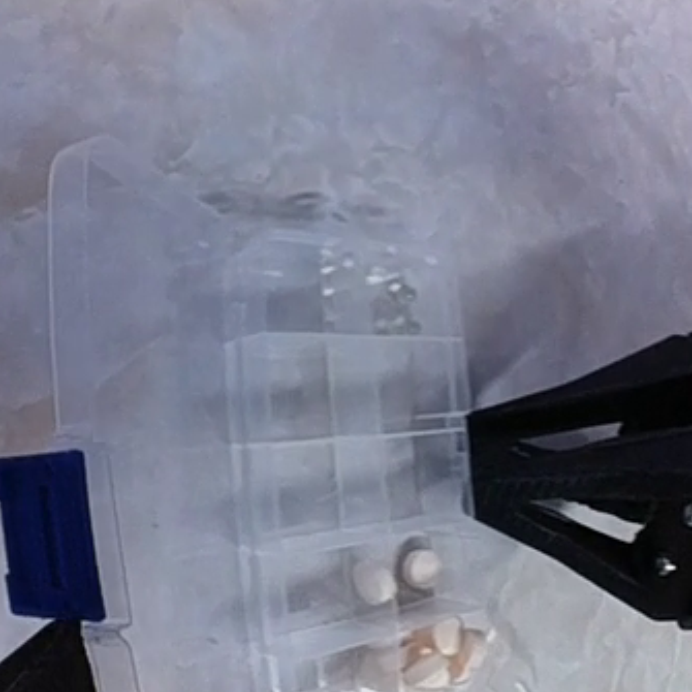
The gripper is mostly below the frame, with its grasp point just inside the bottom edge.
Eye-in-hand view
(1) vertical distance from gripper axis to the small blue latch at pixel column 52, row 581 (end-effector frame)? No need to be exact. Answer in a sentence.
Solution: The small blue latch at pixel column 52, row 581 is 1cm up.
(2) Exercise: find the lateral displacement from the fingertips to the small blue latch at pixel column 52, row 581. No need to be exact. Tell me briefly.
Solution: 5cm left, approximately.
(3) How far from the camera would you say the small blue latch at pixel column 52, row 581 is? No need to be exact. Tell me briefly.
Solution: Depth: 9cm.
